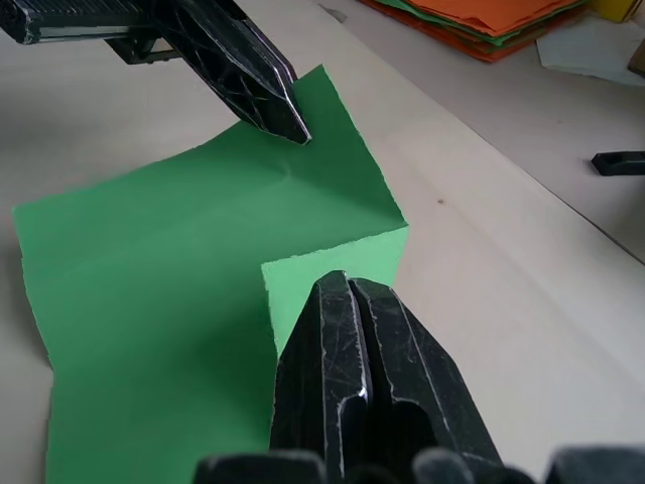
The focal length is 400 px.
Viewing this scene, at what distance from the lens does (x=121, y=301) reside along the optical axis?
0.146m

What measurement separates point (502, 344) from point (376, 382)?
0.117 metres

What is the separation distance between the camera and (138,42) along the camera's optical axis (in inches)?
6.11

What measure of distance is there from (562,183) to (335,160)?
0.144 meters

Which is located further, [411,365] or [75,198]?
[75,198]

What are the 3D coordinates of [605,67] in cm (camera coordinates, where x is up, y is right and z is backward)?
(13.2, 21.6, -29.8)

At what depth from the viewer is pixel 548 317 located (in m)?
0.165

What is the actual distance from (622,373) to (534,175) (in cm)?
11.3

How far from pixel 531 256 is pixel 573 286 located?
0.022m

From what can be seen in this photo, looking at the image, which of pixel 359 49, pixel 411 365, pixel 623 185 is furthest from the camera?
pixel 359 49

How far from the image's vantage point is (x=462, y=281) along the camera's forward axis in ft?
0.573

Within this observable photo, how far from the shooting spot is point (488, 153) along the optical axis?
232 millimetres

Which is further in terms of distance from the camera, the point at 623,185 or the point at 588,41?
the point at 588,41

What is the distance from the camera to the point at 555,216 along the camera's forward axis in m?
0.203

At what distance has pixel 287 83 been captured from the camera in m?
0.152

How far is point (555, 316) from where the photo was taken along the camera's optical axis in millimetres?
166

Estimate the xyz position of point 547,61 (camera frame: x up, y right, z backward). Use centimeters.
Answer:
(13.8, 17.3, -30.0)

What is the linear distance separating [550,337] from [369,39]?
25.7cm

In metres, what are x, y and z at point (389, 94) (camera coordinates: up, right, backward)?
(0.098, 0.044, -0.265)

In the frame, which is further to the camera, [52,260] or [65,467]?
[52,260]

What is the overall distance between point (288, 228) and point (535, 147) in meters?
0.172

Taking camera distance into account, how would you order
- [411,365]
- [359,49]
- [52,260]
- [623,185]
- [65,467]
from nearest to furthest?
[411,365]
[65,467]
[52,260]
[623,185]
[359,49]

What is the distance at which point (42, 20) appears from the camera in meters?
0.122
